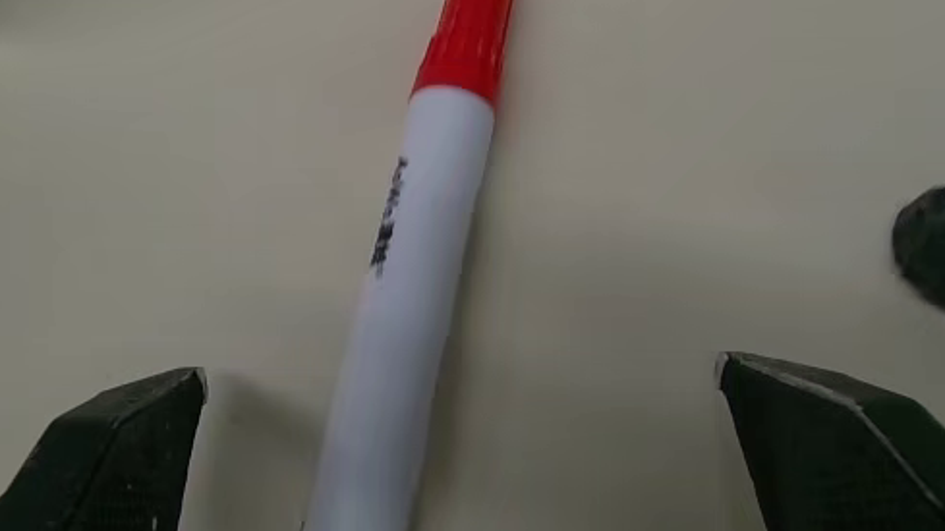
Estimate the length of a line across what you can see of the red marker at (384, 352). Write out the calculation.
Real span ≈ 1.4 cm
Edge pixels: (347, 344), (440, 364)
Span in the image = √((440 − 347)² + (364 − 344)²) = 95 px
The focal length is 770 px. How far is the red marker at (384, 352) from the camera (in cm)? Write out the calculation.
Distance from the camera = focal length × real span ÷ span in the image = 770 × 1.4 ÷ 95 = 11.3 cm
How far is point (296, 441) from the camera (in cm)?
11.6
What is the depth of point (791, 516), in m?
0.08
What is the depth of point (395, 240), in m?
0.11
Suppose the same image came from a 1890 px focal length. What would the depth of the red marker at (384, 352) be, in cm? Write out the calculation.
Distance from the camera = focal length × real span ÷ span in the image = 1890 × 1.4 ÷ 95 = 27.9 cm
